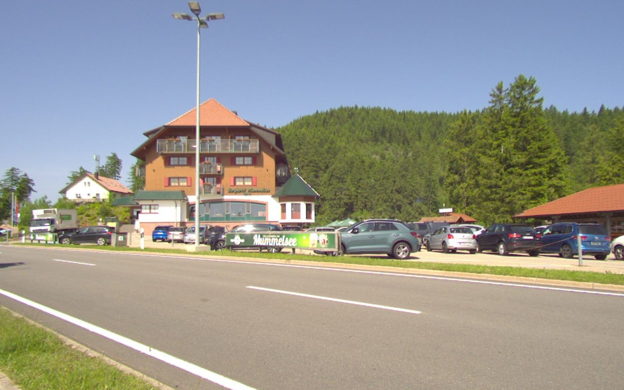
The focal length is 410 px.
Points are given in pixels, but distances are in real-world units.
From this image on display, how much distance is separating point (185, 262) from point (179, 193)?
4451cm

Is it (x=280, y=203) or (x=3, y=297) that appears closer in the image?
(x=3, y=297)

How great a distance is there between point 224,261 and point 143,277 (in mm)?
4355

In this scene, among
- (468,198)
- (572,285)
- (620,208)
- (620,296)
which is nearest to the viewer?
(620,296)

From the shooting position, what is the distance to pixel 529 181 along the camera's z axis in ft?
160

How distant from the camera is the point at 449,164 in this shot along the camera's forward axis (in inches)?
2526

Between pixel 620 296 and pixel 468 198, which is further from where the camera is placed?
pixel 468 198

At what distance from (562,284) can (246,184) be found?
5353 cm

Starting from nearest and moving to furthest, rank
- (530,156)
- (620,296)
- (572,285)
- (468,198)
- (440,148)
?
(620,296), (572,285), (530,156), (468,198), (440,148)

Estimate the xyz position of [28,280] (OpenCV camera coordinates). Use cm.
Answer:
(-719, 211, 1060)

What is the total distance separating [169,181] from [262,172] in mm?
13160

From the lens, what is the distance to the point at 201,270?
12.1 m

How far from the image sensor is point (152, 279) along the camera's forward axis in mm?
10364

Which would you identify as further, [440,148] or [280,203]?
[440,148]

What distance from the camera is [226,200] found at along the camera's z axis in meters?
58.9

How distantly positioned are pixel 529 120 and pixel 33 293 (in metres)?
55.1

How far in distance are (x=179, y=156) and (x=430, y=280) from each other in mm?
54814

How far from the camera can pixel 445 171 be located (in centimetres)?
6479

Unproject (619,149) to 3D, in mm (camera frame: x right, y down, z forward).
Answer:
(43833, -6346, 58026)

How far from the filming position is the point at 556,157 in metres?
53.4

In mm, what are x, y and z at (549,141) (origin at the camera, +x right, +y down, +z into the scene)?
(29539, -6424, 50833)

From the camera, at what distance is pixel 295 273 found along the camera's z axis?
10857 millimetres

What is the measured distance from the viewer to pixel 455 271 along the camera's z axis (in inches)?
381
